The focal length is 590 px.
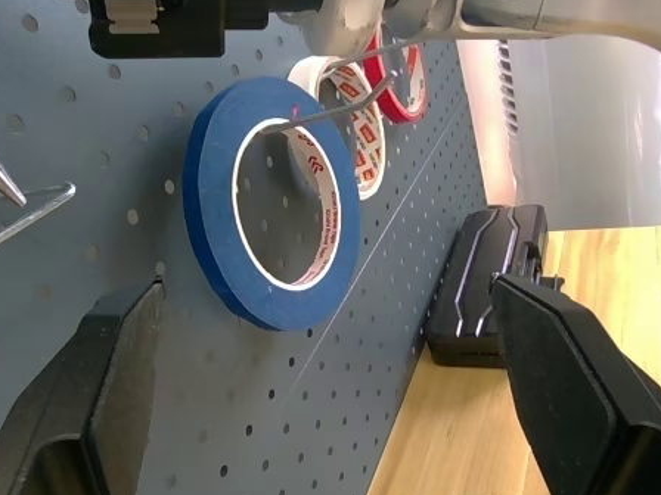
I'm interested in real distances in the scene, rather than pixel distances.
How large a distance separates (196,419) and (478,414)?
0.817 ft

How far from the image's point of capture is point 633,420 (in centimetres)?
8.2

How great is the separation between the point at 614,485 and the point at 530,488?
0.31 metres

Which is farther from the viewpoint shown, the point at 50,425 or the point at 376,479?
the point at 376,479

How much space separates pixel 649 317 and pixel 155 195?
405 mm

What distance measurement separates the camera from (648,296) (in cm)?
48.1

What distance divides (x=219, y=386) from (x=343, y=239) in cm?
9.7

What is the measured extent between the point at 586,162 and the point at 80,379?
99.6 cm

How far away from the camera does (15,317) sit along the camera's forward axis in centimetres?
17.2

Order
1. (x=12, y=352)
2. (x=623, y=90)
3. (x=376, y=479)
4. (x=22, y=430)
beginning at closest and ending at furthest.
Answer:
1. (x=22, y=430)
2. (x=12, y=352)
3. (x=376, y=479)
4. (x=623, y=90)

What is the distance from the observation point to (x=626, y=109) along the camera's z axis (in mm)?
881

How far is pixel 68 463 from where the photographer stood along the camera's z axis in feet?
0.25

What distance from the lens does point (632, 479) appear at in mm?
85

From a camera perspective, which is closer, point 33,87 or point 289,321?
point 33,87

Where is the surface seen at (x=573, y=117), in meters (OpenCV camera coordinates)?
(0.379, -0.204, 0.931)

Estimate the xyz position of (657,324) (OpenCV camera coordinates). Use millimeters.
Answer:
(254, 61, 454)

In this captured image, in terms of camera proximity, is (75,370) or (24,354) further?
(24,354)

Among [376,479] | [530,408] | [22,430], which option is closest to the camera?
[22,430]

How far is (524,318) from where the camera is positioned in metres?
0.12

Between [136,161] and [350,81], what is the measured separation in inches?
6.99

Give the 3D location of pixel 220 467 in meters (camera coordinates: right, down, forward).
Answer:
(-0.049, 0.098, 0.251)

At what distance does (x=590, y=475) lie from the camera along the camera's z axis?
0.09 metres

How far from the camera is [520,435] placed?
39.8 cm
